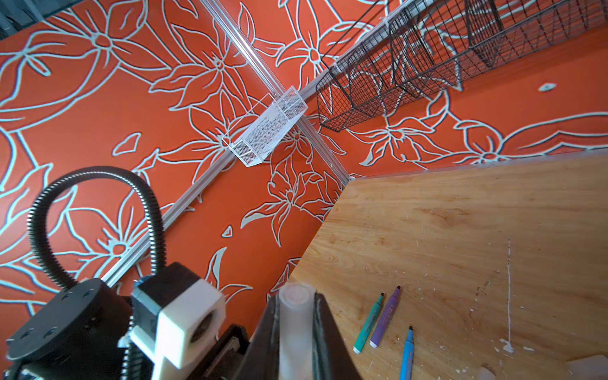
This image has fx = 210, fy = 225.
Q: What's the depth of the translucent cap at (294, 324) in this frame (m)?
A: 0.087 metres
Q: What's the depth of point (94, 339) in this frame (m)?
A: 0.155 metres
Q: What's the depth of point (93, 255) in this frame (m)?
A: 0.541 metres
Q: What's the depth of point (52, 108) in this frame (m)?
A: 0.518 metres
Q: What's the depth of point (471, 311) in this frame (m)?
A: 0.355 metres
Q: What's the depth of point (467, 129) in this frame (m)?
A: 0.523 metres
